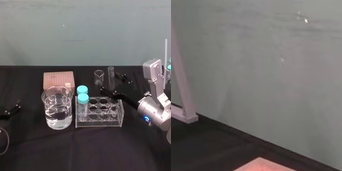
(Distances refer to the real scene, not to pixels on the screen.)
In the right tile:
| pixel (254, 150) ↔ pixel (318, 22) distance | 39 cm |
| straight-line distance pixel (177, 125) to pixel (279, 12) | 40 cm |
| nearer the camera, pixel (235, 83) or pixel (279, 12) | pixel (279, 12) |
